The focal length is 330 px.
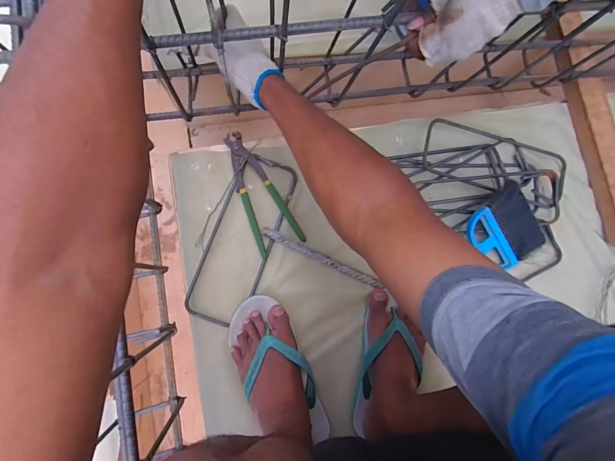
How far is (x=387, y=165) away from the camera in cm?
33.5

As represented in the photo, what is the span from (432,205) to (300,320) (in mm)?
325

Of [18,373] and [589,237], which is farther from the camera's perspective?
[589,237]

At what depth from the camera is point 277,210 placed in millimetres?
592

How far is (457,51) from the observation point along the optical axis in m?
0.387

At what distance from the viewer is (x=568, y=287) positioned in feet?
2.152

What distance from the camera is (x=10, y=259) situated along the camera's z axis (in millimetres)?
148

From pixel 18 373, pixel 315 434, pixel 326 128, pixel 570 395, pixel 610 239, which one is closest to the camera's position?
pixel 18 373

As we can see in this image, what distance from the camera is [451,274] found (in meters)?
0.238

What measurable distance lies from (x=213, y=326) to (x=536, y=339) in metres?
0.482

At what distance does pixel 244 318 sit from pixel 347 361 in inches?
7.77

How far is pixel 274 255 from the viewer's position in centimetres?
58.5

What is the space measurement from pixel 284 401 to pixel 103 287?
0.392 metres

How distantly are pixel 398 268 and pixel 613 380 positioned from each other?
138mm

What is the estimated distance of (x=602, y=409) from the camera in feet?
0.510

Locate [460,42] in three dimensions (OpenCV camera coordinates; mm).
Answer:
(173, -212, 375)

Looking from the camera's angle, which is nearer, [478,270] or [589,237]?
[478,270]

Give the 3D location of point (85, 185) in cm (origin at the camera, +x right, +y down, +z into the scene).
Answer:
(-11.9, -2.4, 17.8)

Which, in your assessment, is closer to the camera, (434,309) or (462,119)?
(434,309)

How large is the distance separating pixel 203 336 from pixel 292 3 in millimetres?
613

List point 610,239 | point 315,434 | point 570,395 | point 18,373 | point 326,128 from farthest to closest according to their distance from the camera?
1. point 610,239
2. point 315,434
3. point 326,128
4. point 570,395
5. point 18,373

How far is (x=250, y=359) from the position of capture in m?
0.543

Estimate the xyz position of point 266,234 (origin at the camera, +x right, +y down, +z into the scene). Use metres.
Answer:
(-0.072, 0.008, 0.576)
